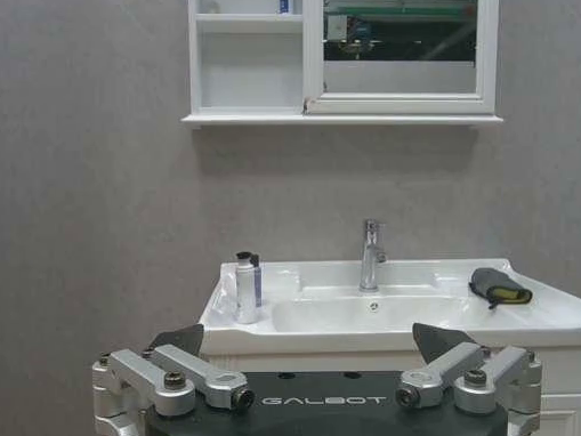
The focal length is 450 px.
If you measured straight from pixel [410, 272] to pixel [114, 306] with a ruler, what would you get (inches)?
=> 32.5 in
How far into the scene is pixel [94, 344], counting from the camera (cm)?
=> 124.2 cm
